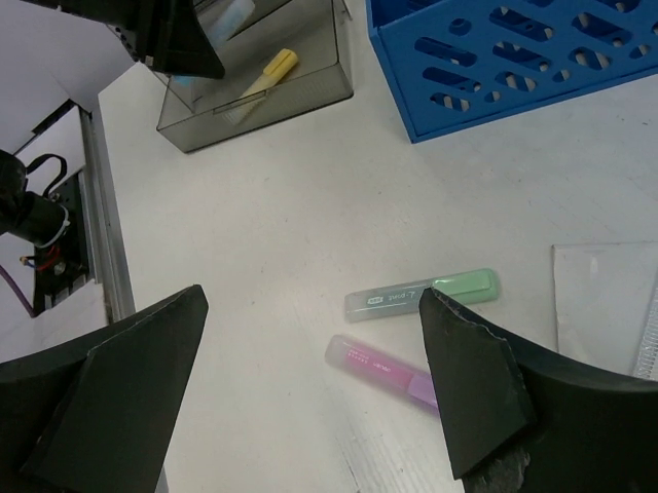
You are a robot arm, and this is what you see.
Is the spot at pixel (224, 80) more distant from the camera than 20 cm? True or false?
True
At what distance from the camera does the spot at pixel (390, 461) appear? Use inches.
10.9 in
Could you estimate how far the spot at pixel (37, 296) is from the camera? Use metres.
0.539 m
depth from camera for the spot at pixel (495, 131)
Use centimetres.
35.5 cm
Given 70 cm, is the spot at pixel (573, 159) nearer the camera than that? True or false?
True
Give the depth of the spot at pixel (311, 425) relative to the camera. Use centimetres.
31.2 cm
